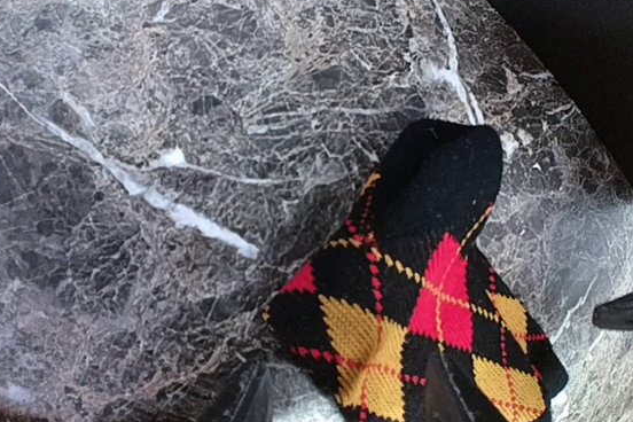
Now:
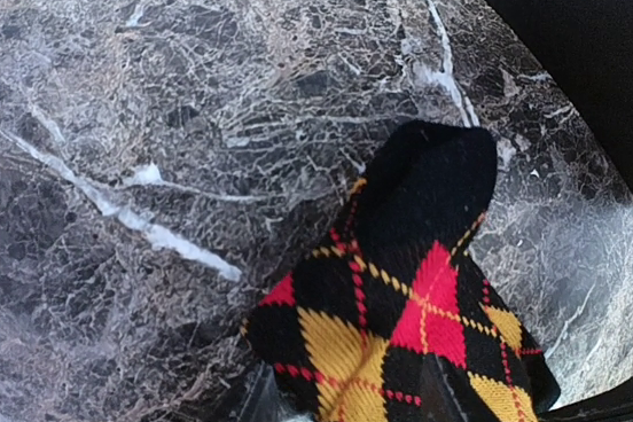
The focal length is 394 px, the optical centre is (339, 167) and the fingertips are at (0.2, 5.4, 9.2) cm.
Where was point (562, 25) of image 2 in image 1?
[562, 26]
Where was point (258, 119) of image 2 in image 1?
[276, 109]
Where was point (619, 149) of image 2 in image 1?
[620, 146]
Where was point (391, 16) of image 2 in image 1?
[400, 17]
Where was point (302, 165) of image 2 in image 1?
[316, 152]
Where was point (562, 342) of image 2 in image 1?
[565, 331]
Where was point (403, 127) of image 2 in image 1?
[413, 124]
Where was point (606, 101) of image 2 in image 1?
[605, 99]
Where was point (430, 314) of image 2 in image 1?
[444, 303]
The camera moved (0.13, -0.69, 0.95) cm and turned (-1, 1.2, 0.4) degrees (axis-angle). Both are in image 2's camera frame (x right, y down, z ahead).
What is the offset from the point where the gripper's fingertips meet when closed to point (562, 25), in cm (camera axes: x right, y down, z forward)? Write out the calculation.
Same point in image 1: (562, 26)
Lens distortion: too large to triangulate
Estimated depth ≈ 16.6 cm
Right of the camera ≈ 11.1 cm
Down from the camera ≈ -7.1 cm
From the fingertips = (right, down, depth) - fingertips = (11.1, -7.1, 16.6) - (0.2, 5.4, 9.2) = (10.9, -12.5, 7.4) cm
Is that point where the fingertips would close? no
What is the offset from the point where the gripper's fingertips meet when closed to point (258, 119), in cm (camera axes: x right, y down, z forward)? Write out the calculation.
Same point in image 1: (276, 109)
Lens distortion: small
Corrected for the turn = (276, 109) rotated by (1, -1.2, -0.4) degrees = (267, 102)
Disparity in y = 102 - 119 = -17 px
Pixels from centre = 102 - 167 = -65 px
Depth = (focal length · move down - pixels from centre · move ahead) / disparity = (394 · (-0.69) - (-65) · 0.95) / (-17) = (-271.86 - (-61.75)) / (-17) = -210.11 / (-17) = 12.4 cm
Right of the camera = (x - centre x) · depth / focal length = (258 - 339) · 12.4 / 394 = -2.5 cm
Down from the camera = (y - centre y) · depth / focal length = (119 - 167) · 12.4 / 394 = -1.5 cm
From the fingertips = (right, down, depth) - fingertips = (-2.5, -1.5, 12.4) - (0.2, 5.4, 9.2) = (-2.7, -6.9, 3.2) cm
Is that point where the fingertips would close? no
